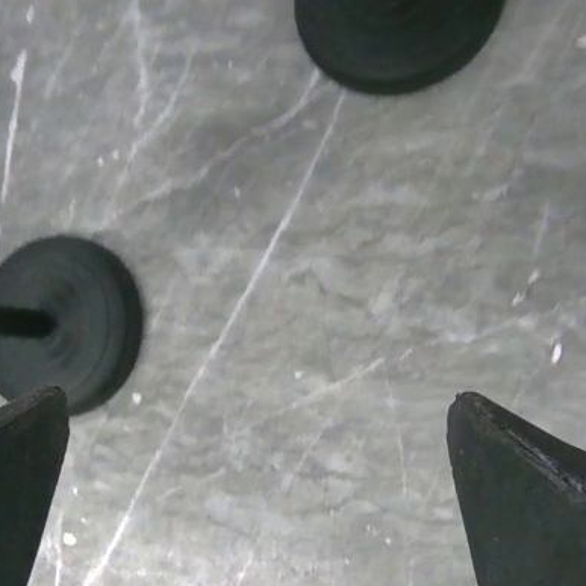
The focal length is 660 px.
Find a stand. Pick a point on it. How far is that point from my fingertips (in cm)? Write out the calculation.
Where the fingertips would meet: at (257, 403), depth ≈ 14.9 cm
Stand: at (397, 17), depth ≈ 33.3 cm
Forward = object depth - fingertip depth = 33.3 - 14.9 = 18.4 cm
Right of the fingertips ≈ 6.4 cm
Down from the fingertips ≈ -17.3 cm
Distance = √(forward² + right² + down²) = √(18.4² + 6.4² + (-17.3)²) = 26.1 cm
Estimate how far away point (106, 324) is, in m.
0.371
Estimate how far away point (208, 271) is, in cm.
37.3
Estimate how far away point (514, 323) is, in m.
0.321
